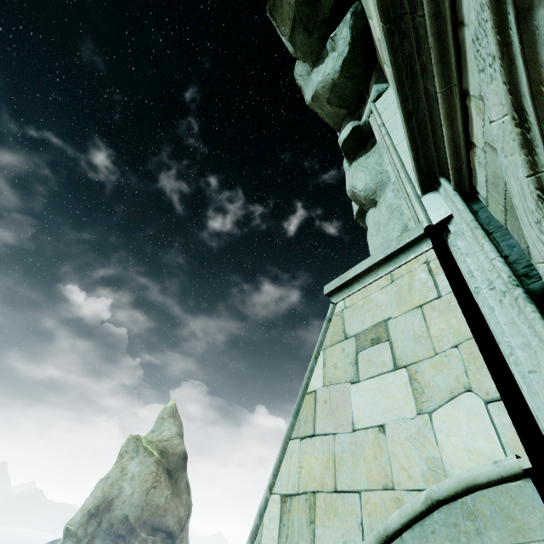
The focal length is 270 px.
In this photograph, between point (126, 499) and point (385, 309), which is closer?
point (385, 309)

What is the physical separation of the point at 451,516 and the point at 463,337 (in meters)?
1.03

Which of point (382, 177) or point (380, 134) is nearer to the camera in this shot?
point (380, 134)

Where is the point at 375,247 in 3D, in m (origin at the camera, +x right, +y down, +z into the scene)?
(2.04, -0.48, 5.38)

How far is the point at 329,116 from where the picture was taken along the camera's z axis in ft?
24.6

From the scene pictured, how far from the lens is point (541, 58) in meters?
1.09

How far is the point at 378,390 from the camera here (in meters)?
2.22

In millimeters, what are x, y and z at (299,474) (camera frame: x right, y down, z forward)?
(246, 1807, 2424)

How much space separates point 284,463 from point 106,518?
42.8m

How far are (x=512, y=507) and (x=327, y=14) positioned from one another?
861 centimetres

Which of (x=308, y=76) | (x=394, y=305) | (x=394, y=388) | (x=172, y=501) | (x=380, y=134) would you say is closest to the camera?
(x=394, y=388)

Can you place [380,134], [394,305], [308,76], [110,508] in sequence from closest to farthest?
[394,305], [380,134], [308,76], [110,508]

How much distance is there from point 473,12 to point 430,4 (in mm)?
419

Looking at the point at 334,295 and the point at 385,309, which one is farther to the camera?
the point at 334,295

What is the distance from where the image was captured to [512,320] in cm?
171

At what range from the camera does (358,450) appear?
82.7 inches

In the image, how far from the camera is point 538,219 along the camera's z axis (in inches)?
51.8

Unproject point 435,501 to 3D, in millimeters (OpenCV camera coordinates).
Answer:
(898, 1257, 1492)

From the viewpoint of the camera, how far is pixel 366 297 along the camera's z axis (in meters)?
2.89

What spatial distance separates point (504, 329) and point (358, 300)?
4.44 feet

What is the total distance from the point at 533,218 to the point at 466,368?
1.00 meters

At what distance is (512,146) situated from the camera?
134 cm

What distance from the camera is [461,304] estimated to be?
2.77 metres
